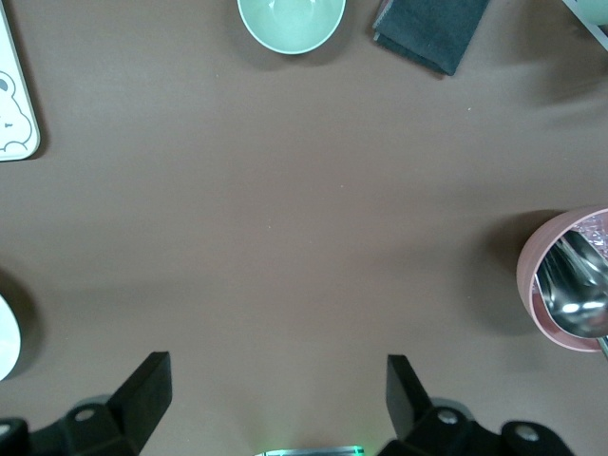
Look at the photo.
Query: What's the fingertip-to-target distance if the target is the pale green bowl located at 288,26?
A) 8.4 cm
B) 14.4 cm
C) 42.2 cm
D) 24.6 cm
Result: C)
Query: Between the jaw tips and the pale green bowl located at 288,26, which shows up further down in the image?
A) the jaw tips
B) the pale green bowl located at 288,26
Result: A)
